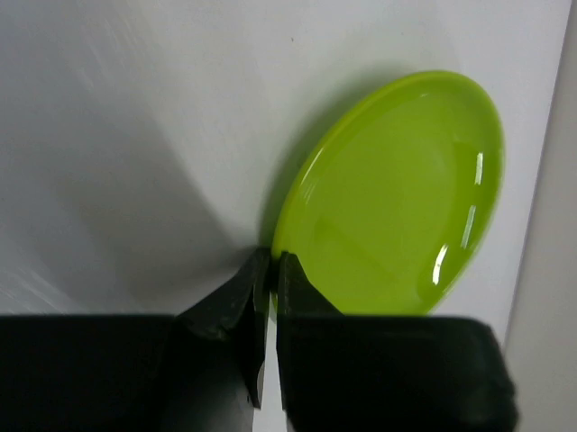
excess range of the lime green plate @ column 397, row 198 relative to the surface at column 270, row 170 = 5.3 cm.
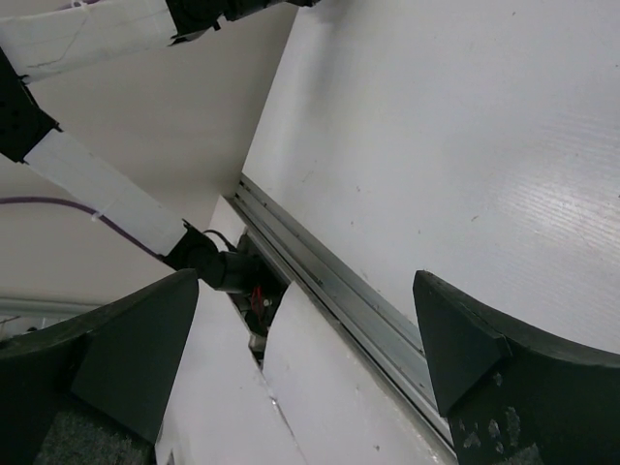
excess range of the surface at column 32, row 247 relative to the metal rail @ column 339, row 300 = 26.1 cm.
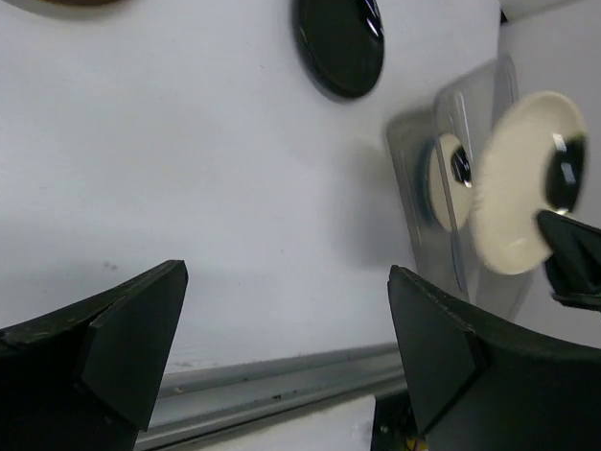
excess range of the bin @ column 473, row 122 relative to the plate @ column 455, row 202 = 11.2 cm.
